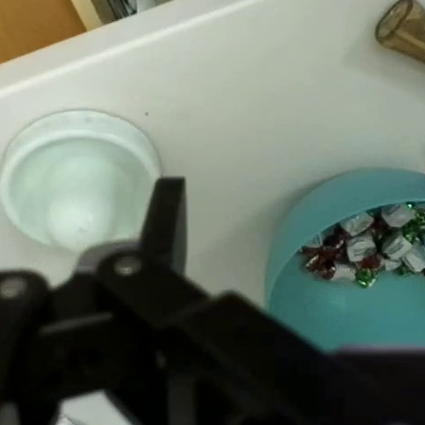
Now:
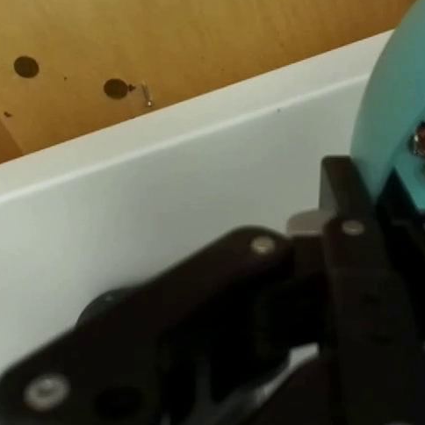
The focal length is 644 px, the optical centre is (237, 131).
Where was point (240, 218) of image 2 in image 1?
out of view
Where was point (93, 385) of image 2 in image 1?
on the gripper
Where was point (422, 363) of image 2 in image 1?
on the gripper
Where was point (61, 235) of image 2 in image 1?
out of view
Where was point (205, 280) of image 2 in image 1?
on the gripper
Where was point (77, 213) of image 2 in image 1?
out of view
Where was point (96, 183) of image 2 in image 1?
out of view
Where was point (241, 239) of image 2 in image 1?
on the gripper
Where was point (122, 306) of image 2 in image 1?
on the gripper
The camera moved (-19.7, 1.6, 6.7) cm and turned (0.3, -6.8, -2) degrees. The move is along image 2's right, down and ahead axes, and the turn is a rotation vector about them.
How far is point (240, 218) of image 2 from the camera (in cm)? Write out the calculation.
In image 1: out of view, so can't triangulate
Depth ≈ 39.0 cm
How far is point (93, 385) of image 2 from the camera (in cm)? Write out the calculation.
In image 1: it moves with the camera, so can't triangulate
Depth ≈ 8.6 cm
